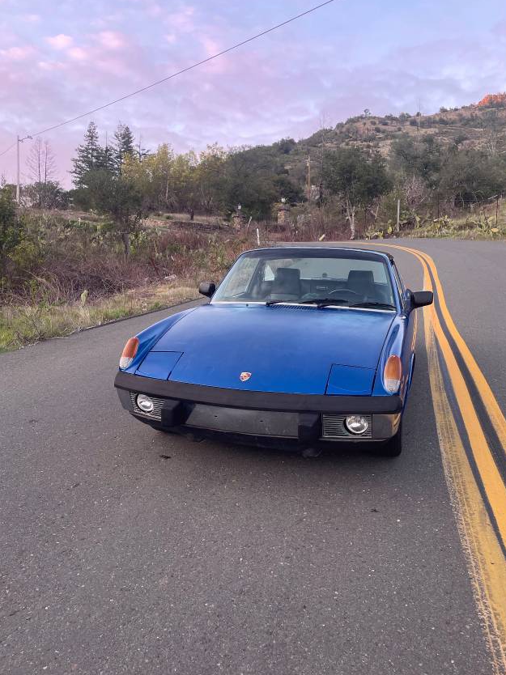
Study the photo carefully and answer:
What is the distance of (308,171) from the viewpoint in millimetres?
64812

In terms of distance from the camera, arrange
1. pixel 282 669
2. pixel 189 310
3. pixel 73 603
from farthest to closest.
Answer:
pixel 189 310, pixel 73 603, pixel 282 669

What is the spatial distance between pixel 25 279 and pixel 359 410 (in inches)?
418

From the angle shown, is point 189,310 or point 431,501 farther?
point 189,310

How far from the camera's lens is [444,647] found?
6.18 feet

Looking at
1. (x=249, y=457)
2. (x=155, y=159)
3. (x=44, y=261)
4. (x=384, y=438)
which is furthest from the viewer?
(x=155, y=159)

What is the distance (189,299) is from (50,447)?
8.27m

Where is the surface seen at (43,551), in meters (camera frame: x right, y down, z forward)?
(-1.01, 1.04, 2.51)

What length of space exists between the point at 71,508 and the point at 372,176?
155ft

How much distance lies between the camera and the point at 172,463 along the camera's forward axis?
3350mm

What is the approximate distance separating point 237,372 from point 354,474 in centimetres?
97

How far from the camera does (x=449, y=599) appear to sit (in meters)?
2.13

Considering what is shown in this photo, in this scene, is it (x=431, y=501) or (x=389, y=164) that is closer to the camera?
(x=431, y=501)

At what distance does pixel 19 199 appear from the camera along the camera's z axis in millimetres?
14907

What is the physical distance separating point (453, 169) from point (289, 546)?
49149 millimetres

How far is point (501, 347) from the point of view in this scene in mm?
6307

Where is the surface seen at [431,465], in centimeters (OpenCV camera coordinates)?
(114, 82, 328)

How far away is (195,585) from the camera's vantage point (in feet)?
7.38

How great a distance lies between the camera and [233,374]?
301 cm

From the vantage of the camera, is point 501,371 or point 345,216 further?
point 345,216

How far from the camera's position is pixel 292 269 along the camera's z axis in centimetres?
466

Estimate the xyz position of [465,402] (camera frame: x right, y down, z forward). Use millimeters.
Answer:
(1836, 561, 4415)

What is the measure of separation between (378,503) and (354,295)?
1.98 metres
